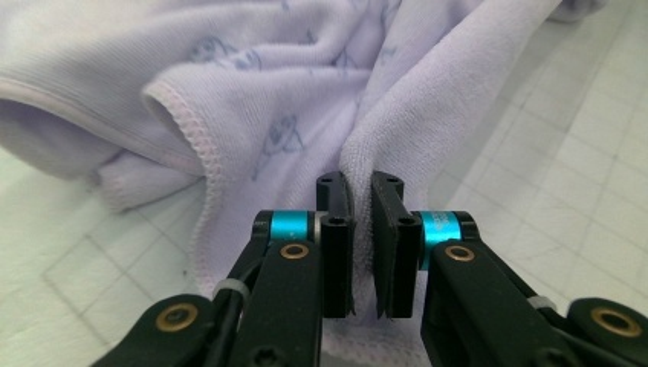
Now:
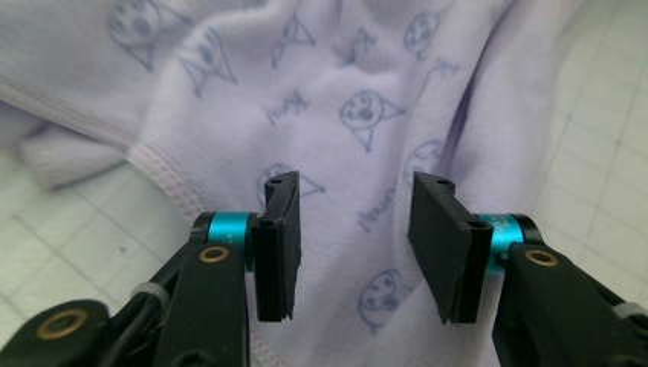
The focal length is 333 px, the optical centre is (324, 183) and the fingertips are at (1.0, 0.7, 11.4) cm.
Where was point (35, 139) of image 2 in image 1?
[112, 167]
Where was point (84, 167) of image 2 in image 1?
[151, 192]
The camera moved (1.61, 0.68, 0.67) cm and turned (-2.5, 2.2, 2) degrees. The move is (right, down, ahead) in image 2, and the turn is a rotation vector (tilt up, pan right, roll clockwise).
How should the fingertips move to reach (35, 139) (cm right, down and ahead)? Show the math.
Same point in image 1: (112, 167)
Lens distortion: small
With the camera's turn undone = (112, 167) rotated by (2.5, -2.2, -2) degrees = (92, 160)
Shift in x = 92 - 35 = 57 px
Pixels from centre = 92 - 324 = -232 px
Depth = (focal length × move right - pixels from centre × move ahead) / shift = (333 × 1.61 - (-232) × 0.67) / 57 = (536.13 - (-155.44)) / 57 = 691.57 / 57 = 12.1 cm
Right of the camera = (x - centre x) × depth / focal length = (35 - 324) × 12.1 / 333 = -10.5 cm
Down from the camera = (y - centre y) × depth / focal length = (139 - 183) × 12.1 / 333 = -1.6 cm
From the fingertips = (right, down, depth) - fingertips = (-10.5, -1.6, 12.1) - (1.0, 0.7, 11.4) = (-11.5, -2.3, 0.7) cm
Would closing now pinch that exact spot? no
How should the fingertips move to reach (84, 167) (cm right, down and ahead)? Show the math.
Same point in image 1: (151, 192)
Lens distortion: small
With the camera's turn undone = (151, 192) rotated by (2.5, -2.2, -2) degrees = (135, 184)
Shift in x = 135 - 84 = 51 px
Pixels from centre = 135 - 324 = -189 px
Depth = (focal length × move right - pixels from centre × move ahead) / shift = (333 × 1.61 - (-189) × 0.67) / 51 = (536.13 - (-126.63)) / 51 = 662.76 / 51 = 13.0 cm
Right of the camera = (x - centre x) × depth / focal length = (84 - 324) × 13.0 / 333 = -9.4 cm
Down from the camera = (y - centre y) × depth / focal length = (167 - 183) × 13.0 / 333 = -0.6 cm
From the fingertips = (right, down, depth) - fingertips = (-9.4, -0.6, 13.0) - (1.0, 0.7, 11.4) = (-10.4, -1.3, 1.6) cm
Would closing now pinch that exact spot? no
